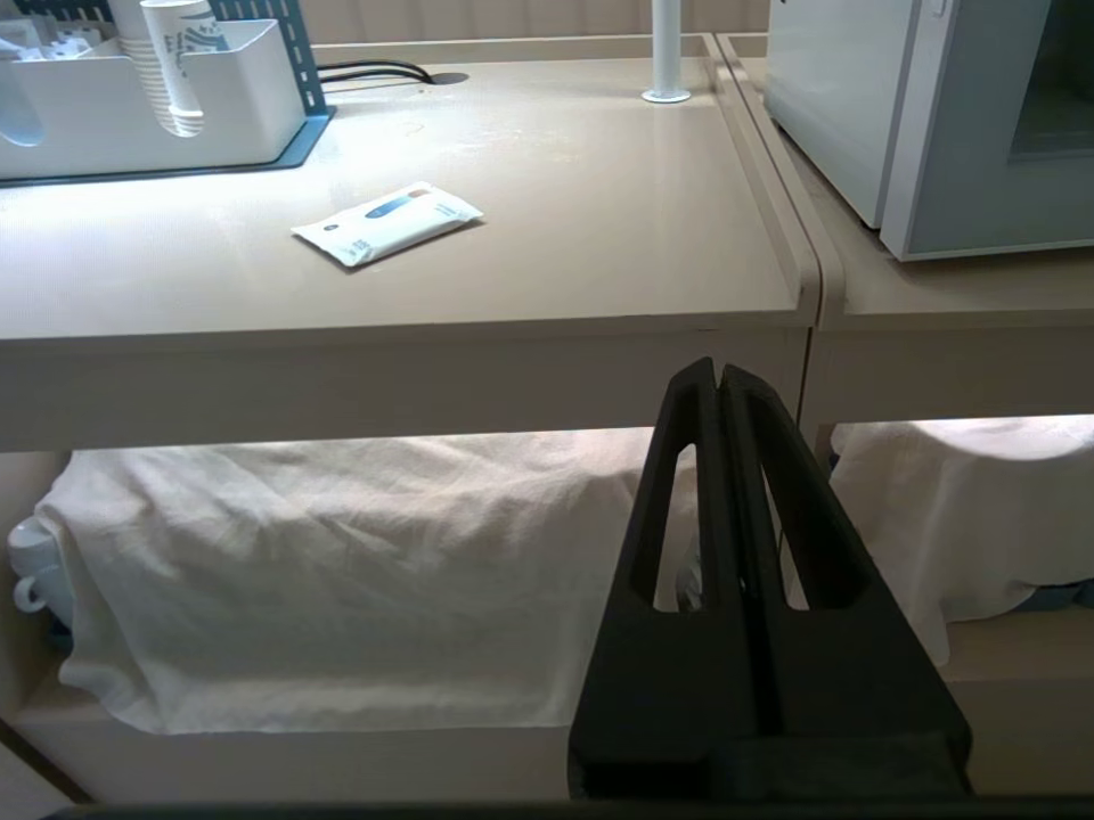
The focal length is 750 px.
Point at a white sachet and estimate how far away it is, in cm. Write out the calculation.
Location: (388, 221)
Endpoints: (319, 250), (458, 198)
Apparent size = sqrt((458 - 319)**2 + (250 - 198)**2) = 148 px
True size ~ 12.1 cm
Distance from the camera = focal length * true size / apparent size = 750 * 12.1 / 148 = 61.3 cm
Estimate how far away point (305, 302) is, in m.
0.518
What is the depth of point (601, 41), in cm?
101.4
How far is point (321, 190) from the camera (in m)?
0.672
